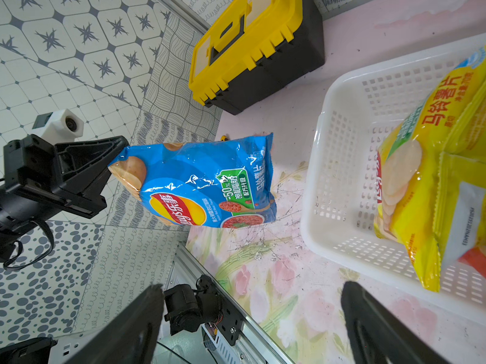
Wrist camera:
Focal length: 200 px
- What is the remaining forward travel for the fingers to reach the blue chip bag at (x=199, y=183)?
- 14.3 centimeters.
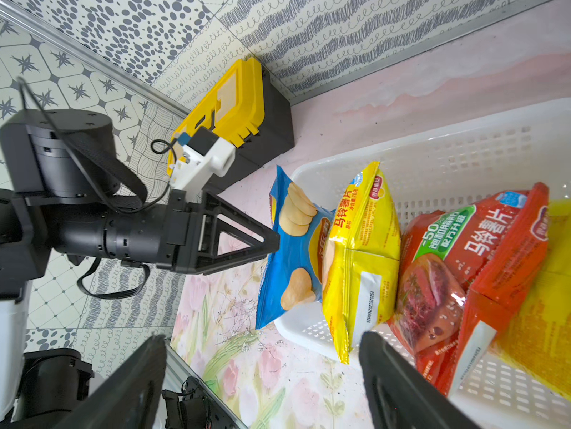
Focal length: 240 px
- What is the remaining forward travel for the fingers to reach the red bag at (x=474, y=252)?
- 8.5 centimeters.
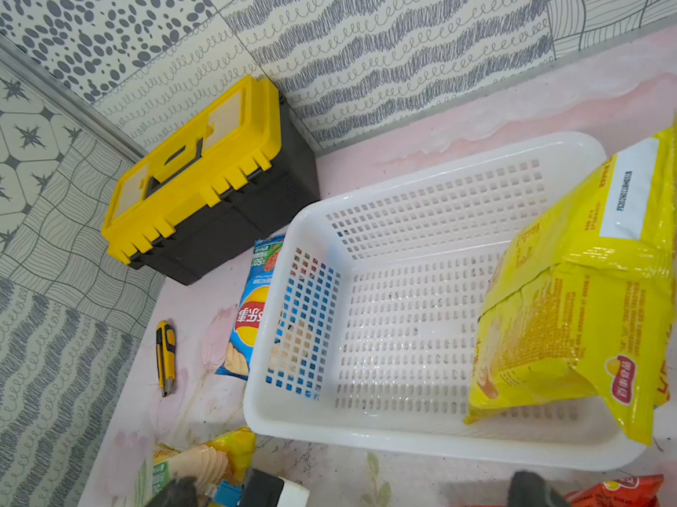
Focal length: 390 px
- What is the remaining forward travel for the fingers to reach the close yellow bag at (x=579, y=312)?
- 12.1 centimeters.
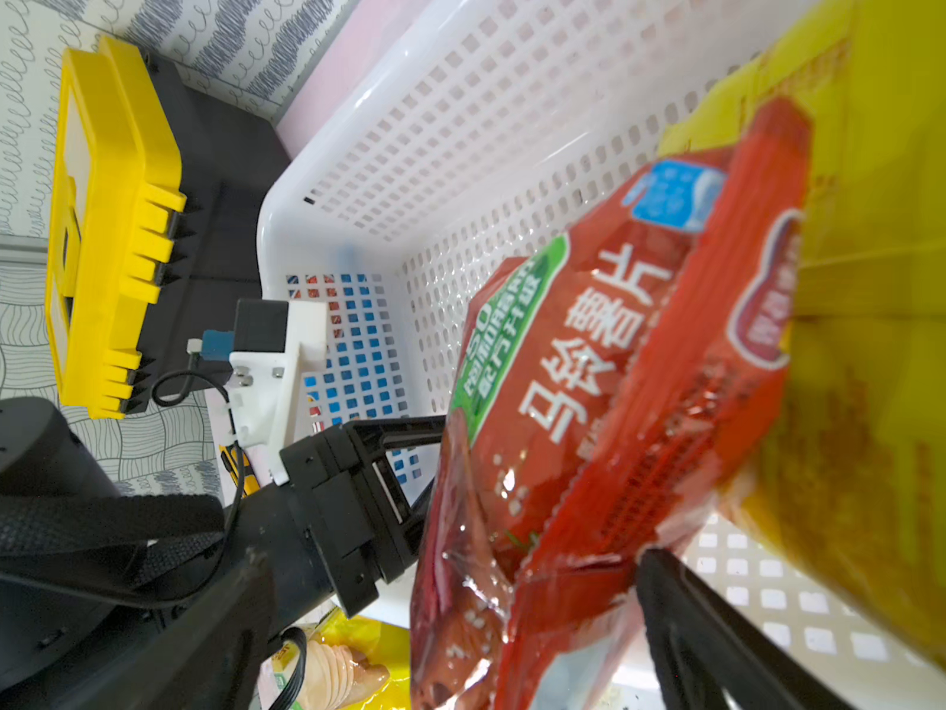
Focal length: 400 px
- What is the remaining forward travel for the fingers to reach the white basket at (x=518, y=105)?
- 18.7 centimeters.
